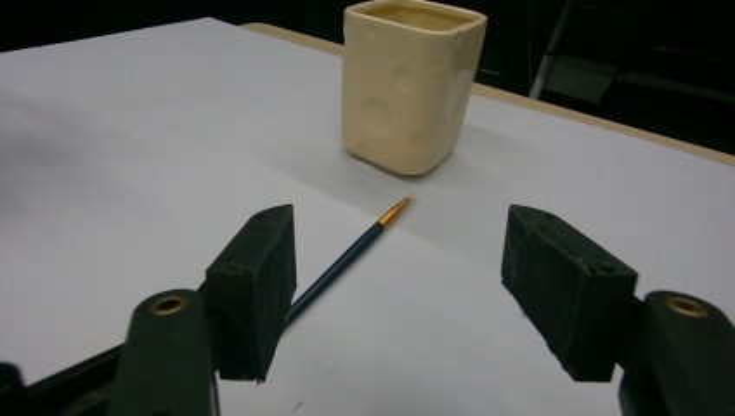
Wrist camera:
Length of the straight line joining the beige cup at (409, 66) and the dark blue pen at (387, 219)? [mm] 97 millimetres
